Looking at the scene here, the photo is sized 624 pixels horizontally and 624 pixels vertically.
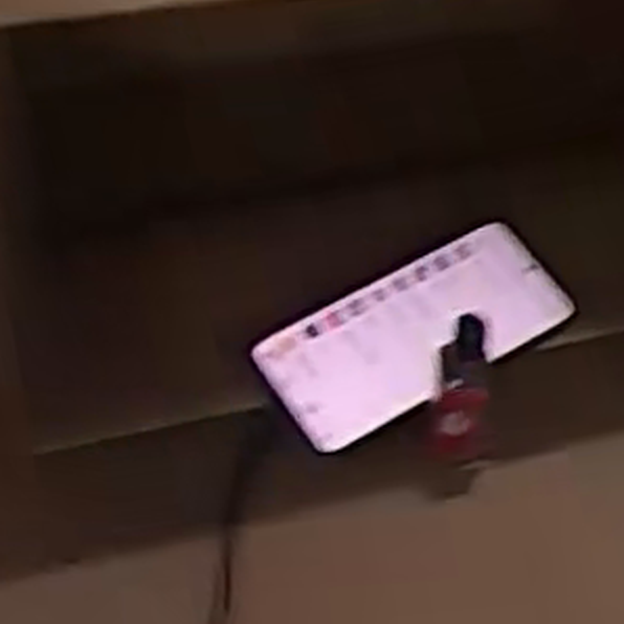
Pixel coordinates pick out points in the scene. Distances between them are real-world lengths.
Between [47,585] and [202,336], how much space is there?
14.1 centimetres

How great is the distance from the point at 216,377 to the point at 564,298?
0.609 feet

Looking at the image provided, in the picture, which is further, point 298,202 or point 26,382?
point 298,202

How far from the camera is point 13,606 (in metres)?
0.609

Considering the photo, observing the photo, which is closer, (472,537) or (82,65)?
(472,537)

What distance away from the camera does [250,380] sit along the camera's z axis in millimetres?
654

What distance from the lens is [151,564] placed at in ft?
1.972

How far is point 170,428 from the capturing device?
64.0cm

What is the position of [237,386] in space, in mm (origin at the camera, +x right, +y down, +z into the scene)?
(-37, 37, 652)

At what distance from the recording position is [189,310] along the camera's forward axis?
66.5 centimetres

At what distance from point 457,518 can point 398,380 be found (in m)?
0.074

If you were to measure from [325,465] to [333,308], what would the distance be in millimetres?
84

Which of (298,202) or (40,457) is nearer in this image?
(40,457)

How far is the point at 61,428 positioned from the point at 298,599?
0.464 ft

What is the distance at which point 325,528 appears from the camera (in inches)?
24.05

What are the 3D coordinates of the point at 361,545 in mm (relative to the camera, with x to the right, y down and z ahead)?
(23, 109, 610)

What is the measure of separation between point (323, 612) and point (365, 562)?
0.099ft

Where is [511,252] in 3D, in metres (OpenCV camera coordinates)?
(0.107, -0.032, 0.687)

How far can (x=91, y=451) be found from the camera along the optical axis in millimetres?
635

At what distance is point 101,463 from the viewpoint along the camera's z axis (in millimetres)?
631

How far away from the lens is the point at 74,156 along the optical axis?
2.712 ft
